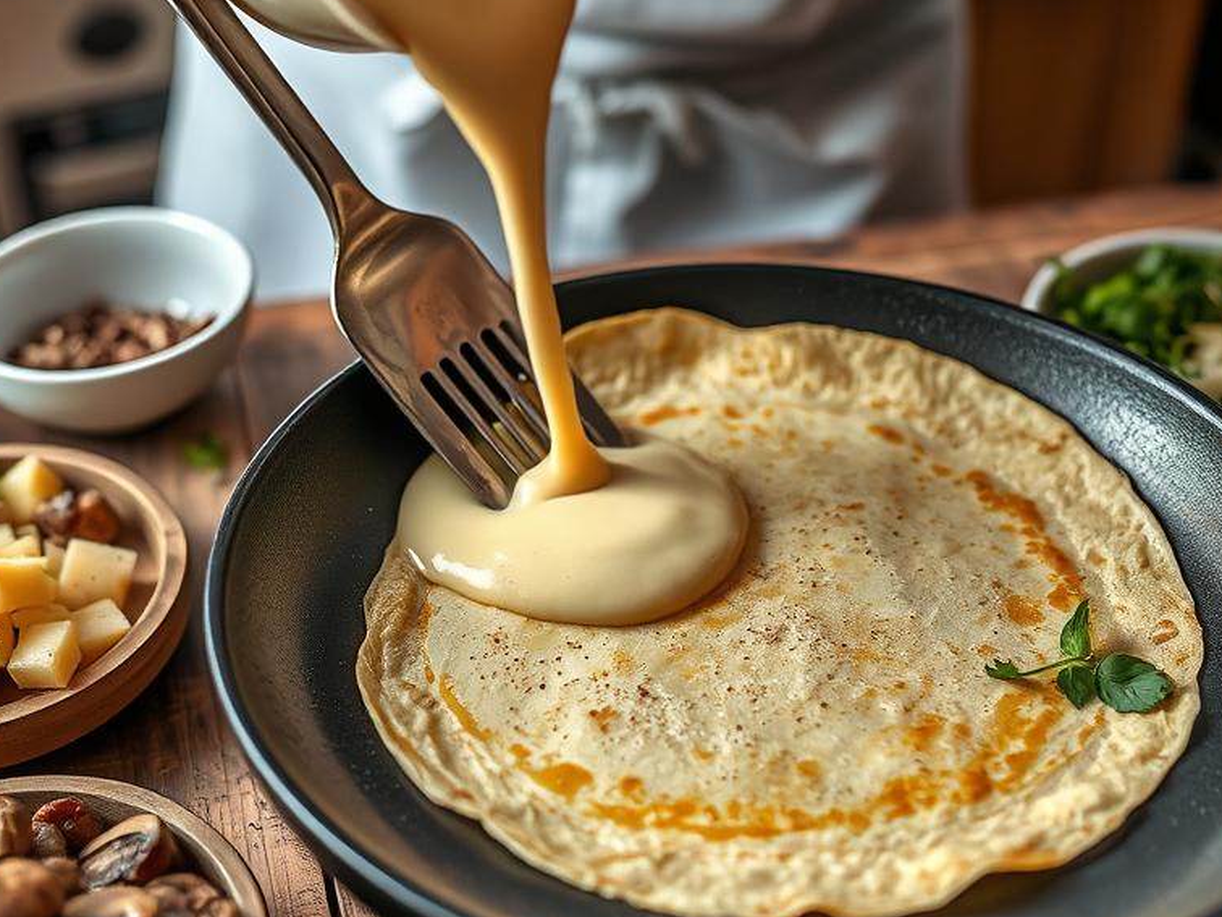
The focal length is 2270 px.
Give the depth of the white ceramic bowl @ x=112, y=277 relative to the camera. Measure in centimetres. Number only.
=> 75.8
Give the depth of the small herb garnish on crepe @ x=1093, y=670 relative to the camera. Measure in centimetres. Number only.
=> 58.3
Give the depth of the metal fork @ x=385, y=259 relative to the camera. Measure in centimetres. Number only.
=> 64.2
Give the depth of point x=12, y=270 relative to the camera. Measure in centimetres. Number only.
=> 73.8
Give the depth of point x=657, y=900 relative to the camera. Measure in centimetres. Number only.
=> 52.0
